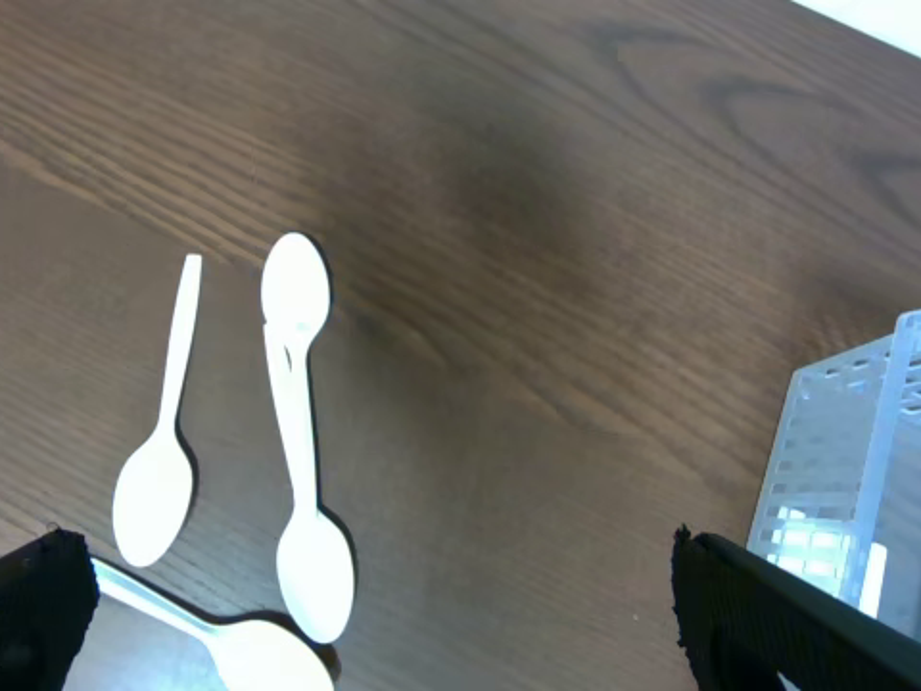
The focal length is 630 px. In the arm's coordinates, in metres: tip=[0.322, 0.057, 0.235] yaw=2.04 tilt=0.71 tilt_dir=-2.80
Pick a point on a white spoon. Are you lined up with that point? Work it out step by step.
White spoon: at (152, 492)
Where the gripper would land if lowered vertically: (325, 523)
Gap right in the image ≈ -0.090 m
Gap up in the image ≈ 0.015 m
Image right, in the arm's axes = (cos(yaw), sin(yaw)) = (cos(2.04), sin(2.04)) = (-0.452, 0.892)
Image up, in the arm's axes = (-sin(yaw), cos(yaw)) = (-0.892, -0.452)
Move = gap right × image right + gap up × image up = -0.090 × (-0.452, 0.892) + 0.015 × (-0.892, -0.452) = (0.027, -0.087) m
New position = tip + move = (0.322, 0.057) + (0.027, -0.087) = (0.349, -0.030) m
Distance to move = √(0.027² + (-0.087)²) = 0.091 m
Lined up (within 0.02 m)? 0.091 ≥ 0.02, so no
